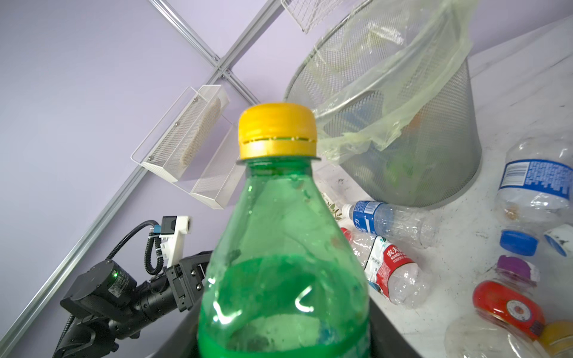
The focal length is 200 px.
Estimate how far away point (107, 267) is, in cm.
29.1
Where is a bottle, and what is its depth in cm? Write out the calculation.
Position in the image: (404, 224)
Endpoints: (387, 238), (392, 204)
Size in pixels = √((392 - 387)² + (238 - 204)²) = 34 px
Actual size ≈ 5.7 cm
Depth = focal length · actual size / size in pixels = 200 · 5.7 / 34 = 33.5 cm
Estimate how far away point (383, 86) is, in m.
0.198
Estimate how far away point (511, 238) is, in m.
0.252
